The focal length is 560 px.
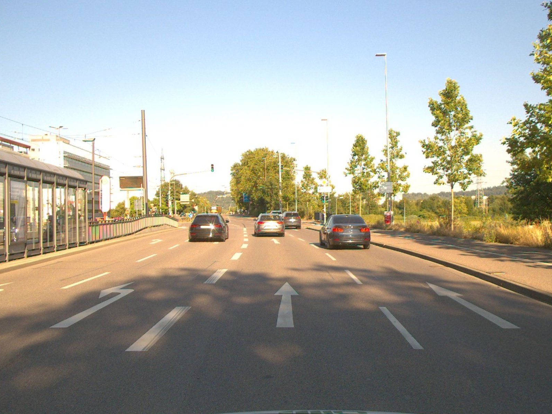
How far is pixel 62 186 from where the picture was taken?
24.5m

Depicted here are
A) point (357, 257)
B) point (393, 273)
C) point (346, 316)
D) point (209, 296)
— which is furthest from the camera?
point (357, 257)

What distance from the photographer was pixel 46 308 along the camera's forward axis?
30.1 feet

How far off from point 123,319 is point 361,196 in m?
49.4

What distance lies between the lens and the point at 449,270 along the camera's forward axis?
47.0 feet

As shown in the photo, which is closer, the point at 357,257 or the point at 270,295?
the point at 270,295

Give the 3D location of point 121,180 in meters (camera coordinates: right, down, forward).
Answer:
(-10.94, -1.80, 39.75)

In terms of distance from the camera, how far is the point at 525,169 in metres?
19.4

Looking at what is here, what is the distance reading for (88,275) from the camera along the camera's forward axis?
45.6 ft

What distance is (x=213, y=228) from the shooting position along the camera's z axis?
27827 mm

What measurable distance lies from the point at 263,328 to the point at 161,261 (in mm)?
10524

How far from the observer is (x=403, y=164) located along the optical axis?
44681mm

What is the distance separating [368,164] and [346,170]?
2.29m

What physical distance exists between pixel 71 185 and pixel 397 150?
28530 mm

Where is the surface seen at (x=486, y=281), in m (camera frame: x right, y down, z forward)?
(4.68, 1.57, 12.26)

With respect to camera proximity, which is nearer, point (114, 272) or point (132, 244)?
point (114, 272)

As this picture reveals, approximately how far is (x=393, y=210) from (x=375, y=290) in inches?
1186

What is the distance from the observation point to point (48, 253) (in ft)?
65.1

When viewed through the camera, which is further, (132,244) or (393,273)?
(132,244)

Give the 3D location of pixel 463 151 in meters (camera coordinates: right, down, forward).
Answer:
(10.13, -2.86, 29.84)

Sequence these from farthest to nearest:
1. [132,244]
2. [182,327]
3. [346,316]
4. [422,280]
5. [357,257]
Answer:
[132,244]
[357,257]
[422,280]
[346,316]
[182,327]

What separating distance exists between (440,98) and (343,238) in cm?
1239

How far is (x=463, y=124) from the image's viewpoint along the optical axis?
1217 inches
